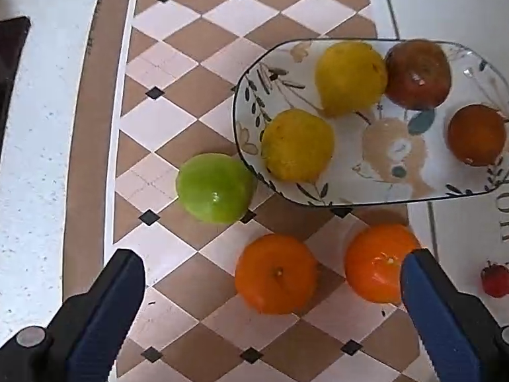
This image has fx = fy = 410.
A mislabeled point sits on the lemon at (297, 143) although it was supposed to mark the green fruit at (213, 184). Is the mistake an offset to the left or right? right
If a laser pointer's dot moved from the lemon to the green fruit at (213, 184) on a screen displaying this picture, would it travel left or right? left
